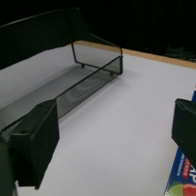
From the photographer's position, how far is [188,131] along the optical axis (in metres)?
0.084

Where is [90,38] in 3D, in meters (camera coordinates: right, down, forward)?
(-0.019, -0.147, 0.440)

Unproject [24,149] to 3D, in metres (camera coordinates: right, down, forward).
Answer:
(-0.027, 0.019, 0.066)

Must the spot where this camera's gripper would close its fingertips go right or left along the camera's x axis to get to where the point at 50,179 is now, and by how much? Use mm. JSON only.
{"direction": "left", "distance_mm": 76}

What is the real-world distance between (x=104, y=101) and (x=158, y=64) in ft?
0.689

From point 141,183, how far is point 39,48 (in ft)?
1.223

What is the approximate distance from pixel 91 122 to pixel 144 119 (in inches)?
3.83

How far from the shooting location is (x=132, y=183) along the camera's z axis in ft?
0.746

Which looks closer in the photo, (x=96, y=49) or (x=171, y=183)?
(x=171, y=183)

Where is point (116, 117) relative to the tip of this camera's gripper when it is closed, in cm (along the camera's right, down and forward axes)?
(2.4, 3.1, 21.6)

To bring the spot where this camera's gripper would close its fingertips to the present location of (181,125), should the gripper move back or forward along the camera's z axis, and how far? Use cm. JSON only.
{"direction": "back", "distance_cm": 2.3}

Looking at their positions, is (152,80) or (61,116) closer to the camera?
(61,116)

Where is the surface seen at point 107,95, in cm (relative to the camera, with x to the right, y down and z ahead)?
(2.1, -0.4, 38.9)

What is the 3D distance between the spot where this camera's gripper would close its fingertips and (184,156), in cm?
12.7

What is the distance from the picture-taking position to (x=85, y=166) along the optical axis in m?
0.255

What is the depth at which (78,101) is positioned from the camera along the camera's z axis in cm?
35.7

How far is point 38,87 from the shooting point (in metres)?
0.462

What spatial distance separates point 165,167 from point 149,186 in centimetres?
3.5

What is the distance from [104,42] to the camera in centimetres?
42.0

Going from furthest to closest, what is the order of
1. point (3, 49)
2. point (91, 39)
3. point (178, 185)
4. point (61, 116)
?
point (91, 39), point (3, 49), point (61, 116), point (178, 185)

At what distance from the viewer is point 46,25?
0.426 m

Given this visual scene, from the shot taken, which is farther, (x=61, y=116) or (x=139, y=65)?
(x=139, y=65)

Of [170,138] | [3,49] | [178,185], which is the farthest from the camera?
[3,49]

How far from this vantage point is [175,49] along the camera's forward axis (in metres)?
2.061

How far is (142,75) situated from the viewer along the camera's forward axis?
43.9cm

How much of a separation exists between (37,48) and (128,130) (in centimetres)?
29.9

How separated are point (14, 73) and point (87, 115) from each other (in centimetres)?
22.0
